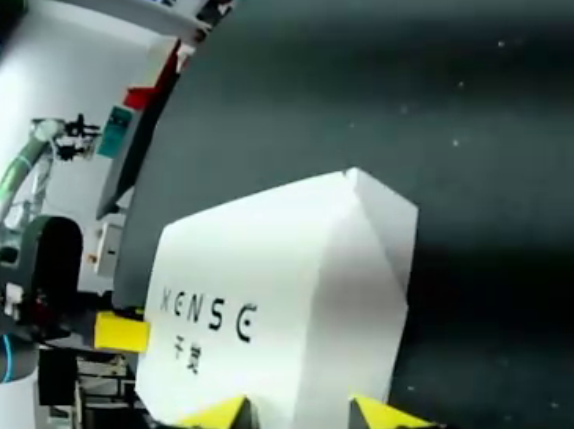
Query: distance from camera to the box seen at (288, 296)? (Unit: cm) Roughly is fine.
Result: about 11 cm
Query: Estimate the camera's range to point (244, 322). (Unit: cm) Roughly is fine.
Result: about 12 cm
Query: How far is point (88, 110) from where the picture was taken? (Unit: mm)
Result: about 2705 mm
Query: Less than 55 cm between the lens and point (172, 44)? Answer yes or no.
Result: no
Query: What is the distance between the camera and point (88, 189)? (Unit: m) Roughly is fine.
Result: about 2.71 m
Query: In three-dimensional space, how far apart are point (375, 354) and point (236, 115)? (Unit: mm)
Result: about 282 mm
